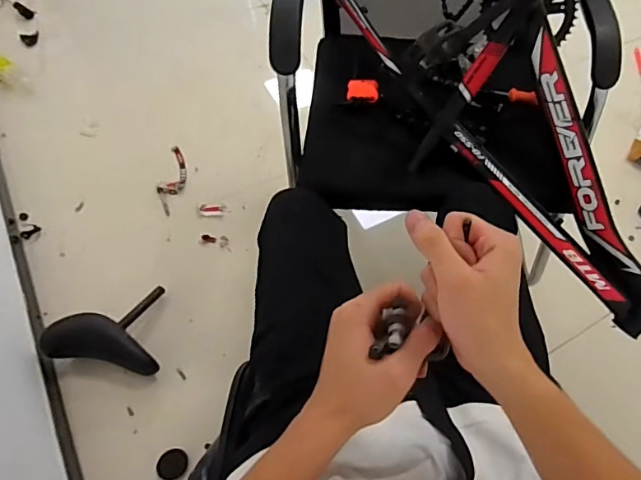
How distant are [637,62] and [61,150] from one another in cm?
186.0

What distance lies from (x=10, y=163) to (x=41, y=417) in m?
0.761

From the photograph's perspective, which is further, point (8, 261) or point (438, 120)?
point (8, 261)

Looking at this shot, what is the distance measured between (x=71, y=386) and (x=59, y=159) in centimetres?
65.4

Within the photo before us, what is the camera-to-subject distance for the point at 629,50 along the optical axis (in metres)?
1.639

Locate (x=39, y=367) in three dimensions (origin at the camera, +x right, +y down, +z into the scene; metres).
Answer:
(-0.532, 0.254, 1.104)

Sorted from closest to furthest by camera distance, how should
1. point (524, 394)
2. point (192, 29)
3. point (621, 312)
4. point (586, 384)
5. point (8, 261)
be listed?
point (524, 394) → point (621, 312) → point (586, 384) → point (8, 261) → point (192, 29)

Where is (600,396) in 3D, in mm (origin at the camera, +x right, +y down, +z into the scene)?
(667, 374, 1055)

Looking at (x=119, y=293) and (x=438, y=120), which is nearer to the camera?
(x=438, y=120)

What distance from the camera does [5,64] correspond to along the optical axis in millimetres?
1667

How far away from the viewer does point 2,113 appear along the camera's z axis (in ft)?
5.243

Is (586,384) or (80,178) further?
(80,178)

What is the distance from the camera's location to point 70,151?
149.2 centimetres

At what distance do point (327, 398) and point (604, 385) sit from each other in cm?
99.5

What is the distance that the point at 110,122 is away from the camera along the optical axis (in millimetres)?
1548

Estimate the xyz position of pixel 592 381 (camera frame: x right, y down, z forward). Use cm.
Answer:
(65.3, 34.1, 106.5)

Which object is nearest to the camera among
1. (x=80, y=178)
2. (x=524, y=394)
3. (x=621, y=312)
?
(x=524, y=394)

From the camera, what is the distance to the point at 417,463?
0.421 m

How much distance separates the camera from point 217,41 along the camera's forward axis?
168.5 cm

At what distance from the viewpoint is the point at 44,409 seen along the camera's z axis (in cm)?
104.4

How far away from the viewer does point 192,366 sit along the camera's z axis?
1139 millimetres

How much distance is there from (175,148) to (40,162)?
335 mm

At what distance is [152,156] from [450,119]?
3.112 ft
